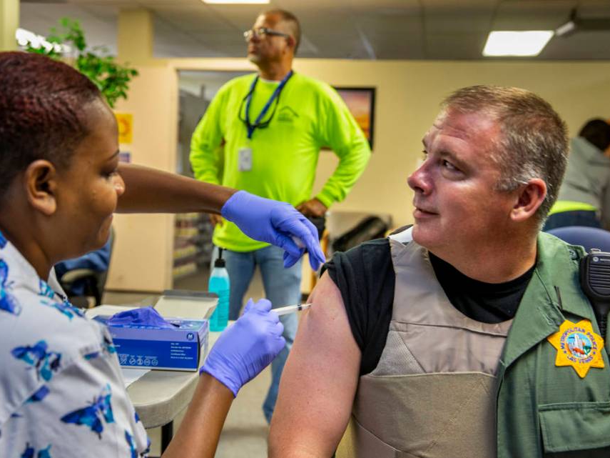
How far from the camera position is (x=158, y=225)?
672 cm

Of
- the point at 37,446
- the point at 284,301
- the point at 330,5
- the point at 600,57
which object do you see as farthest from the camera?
the point at 600,57

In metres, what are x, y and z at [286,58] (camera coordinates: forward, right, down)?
(3.09, -0.09, -0.85)

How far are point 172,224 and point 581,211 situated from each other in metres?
4.95

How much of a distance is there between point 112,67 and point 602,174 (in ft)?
12.0

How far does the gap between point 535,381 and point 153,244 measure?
597cm

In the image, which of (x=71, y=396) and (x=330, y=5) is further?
(x=330, y=5)

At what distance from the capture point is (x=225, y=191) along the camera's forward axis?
1.70 metres

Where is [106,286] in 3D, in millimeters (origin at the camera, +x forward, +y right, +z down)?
(6978, -2249, 647)

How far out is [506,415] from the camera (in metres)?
1.13

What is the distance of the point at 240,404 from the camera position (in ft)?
10.9

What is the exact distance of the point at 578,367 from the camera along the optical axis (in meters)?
1.16

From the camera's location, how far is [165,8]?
6.61 m

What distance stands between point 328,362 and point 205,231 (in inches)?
282

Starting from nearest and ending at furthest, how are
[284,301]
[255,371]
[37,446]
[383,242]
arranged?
1. [37,446]
2. [255,371]
3. [383,242]
4. [284,301]

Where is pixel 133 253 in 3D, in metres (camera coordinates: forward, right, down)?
(6.79, -1.89, 0.27)

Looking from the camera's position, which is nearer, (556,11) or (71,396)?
(71,396)

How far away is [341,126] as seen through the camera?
3.05m

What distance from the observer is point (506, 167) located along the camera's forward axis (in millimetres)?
1198

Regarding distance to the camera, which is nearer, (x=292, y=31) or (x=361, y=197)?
(x=292, y=31)

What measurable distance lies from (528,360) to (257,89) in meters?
2.21

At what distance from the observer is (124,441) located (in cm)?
76

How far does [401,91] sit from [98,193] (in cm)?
628
